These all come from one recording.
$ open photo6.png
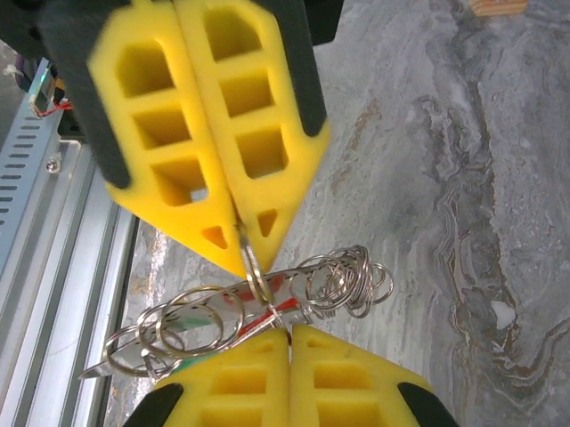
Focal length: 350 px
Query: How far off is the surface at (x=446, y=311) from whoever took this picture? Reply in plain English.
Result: The depth of the surface at (x=446, y=311) is 0.268 m.
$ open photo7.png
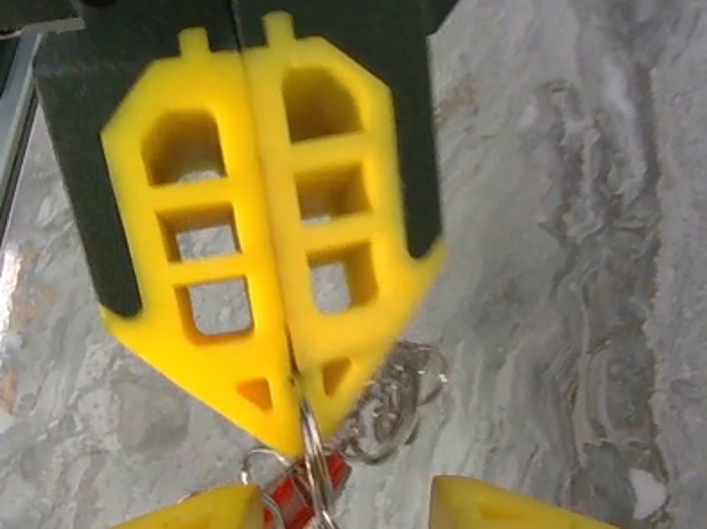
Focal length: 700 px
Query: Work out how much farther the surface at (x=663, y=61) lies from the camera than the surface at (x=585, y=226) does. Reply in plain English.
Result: The distance from the camera to the surface at (x=663, y=61) exceeds that to the surface at (x=585, y=226) by 0.061 m.
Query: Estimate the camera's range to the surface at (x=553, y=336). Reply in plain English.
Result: Seen from the camera, the surface at (x=553, y=336) lies at a depth of 0.337 m.
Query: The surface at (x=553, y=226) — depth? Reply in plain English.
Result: In camera coordinates, the surface at (x=553, y=226) has a depth of 0.362 m.
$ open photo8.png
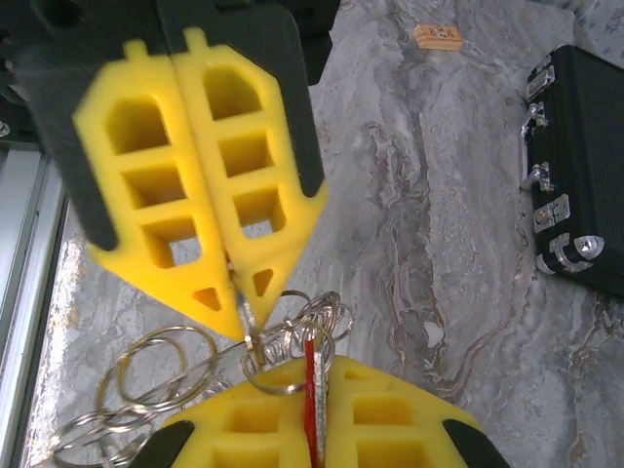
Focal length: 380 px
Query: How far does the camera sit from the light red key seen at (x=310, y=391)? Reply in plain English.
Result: The distance between the camera and the light red key seen at (x=310, y=391) comes out to 0.072 m.
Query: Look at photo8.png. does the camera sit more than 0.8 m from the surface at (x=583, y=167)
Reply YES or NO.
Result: NO
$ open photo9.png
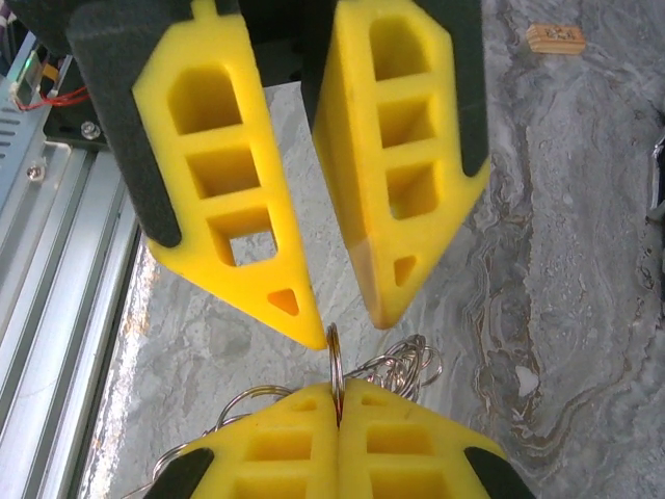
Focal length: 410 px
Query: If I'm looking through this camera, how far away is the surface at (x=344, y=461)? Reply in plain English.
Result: The distance from the camera to the surface at (x=344, y=461) is 0.061 m.
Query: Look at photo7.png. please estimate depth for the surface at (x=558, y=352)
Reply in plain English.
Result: Relative to the camera, the surface at (x=558, y=352) sits at a depth of 0.334 m.
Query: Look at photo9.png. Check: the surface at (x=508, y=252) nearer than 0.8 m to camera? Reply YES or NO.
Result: YES
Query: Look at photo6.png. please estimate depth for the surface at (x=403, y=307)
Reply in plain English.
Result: The surface at (x=403, y=307) sits 0.268 m from the camera.
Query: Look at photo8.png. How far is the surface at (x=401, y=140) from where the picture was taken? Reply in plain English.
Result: The z-distance from the camera to the surface at (x=401, y=140) is 0.410 m.
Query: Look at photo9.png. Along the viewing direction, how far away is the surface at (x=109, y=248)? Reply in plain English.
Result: The scene depth at the surface at (x=109, y=248) is 0.290 m.
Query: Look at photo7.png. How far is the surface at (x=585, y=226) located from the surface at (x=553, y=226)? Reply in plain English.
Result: The surface at (x=553, y=226) lies at a distance from the surface at (x=585, y=226) of about 0.019 m.
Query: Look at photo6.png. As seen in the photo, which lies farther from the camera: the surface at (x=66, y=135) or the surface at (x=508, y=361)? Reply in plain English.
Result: Of the surface at (x=66, y=135) and the surface at (x=508, y=361), the more remote from the camera is the surface at (x=66, y=135).
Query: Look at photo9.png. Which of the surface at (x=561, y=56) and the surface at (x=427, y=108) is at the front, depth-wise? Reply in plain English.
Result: Of the surface at (x=561, y=56) and the surface at (x=427, y=108), nearest the camera position is the surface at (x=427, y=108).
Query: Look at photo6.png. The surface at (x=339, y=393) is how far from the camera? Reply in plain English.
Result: By my estimate, the surface at (x=339, y=393) is 0.060 m from the camera.
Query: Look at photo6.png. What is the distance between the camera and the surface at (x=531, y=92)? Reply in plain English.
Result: Relative to the camera, the surface at (x=531, y=92) sits at a depth of 0.374 m.
